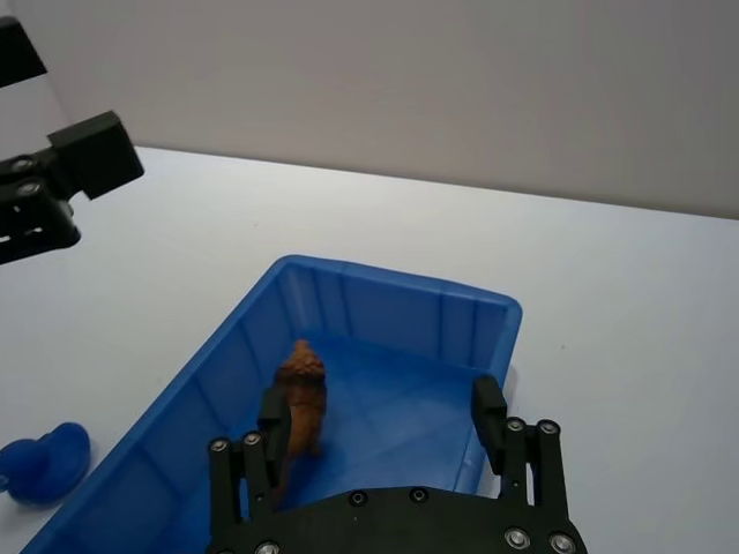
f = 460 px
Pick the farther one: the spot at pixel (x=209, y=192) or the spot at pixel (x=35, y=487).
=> spot at pixel (x=209, y=192)
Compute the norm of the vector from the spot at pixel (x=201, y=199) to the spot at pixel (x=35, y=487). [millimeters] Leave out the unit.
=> 372
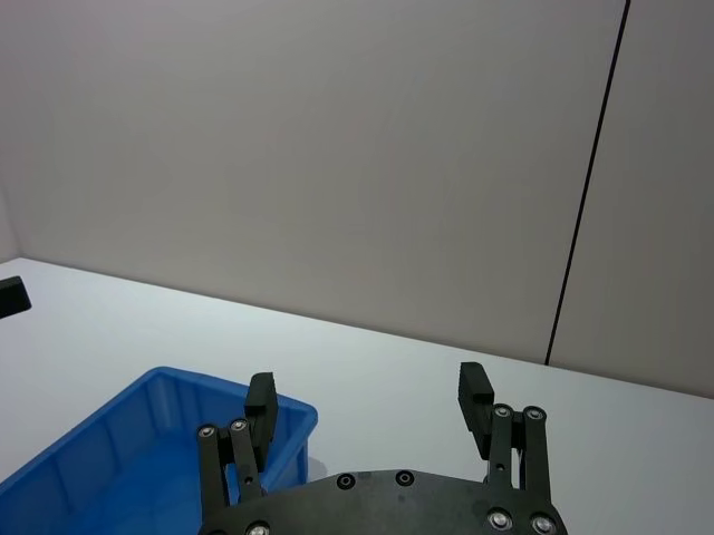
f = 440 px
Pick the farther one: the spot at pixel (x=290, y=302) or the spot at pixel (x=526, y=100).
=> spot at pixel (x=290, y=302)
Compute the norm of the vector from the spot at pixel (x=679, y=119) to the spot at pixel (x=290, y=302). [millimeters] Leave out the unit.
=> 527
